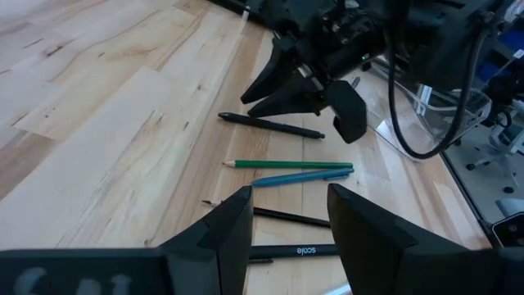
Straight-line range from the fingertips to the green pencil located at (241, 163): 17cm.
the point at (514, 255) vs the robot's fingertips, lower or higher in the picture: Lower.
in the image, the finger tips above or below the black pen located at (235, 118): Below.
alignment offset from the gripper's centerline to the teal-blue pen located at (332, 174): 7cm to the right / 8cm down.
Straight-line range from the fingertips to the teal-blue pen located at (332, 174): 22cm.
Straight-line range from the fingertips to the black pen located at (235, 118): 22cm.
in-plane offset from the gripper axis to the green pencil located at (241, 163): 3cm to the left / 5cm down.
